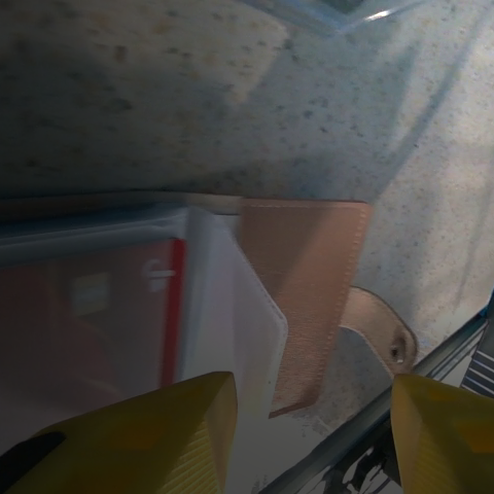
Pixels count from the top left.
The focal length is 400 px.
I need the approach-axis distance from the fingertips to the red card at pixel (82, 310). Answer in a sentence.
The approach-axis offset between the TCP and the red card at pixel (82, 310) is 0.4 in.

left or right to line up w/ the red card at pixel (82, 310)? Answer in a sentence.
To center on the red card at pixel (82, 310), the arm must translate left.

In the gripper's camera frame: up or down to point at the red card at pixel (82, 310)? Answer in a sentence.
For the fingers to point right at the red card at pixel (82, 310), the wrist-cam view says move up.

